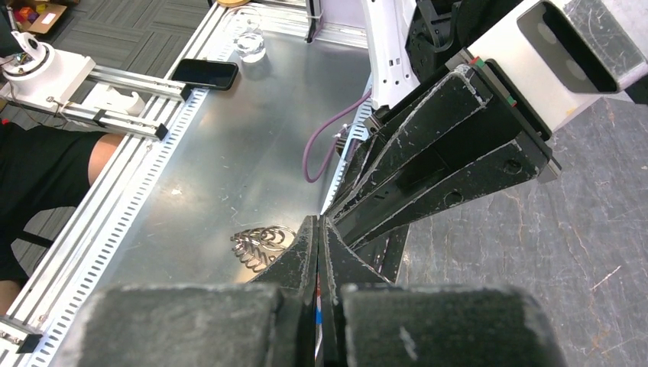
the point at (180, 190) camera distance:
642mm
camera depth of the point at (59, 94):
717mm
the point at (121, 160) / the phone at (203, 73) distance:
262mm
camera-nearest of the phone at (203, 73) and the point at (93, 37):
the phone at (203, 73)
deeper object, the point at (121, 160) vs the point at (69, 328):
the point at (121, 160)
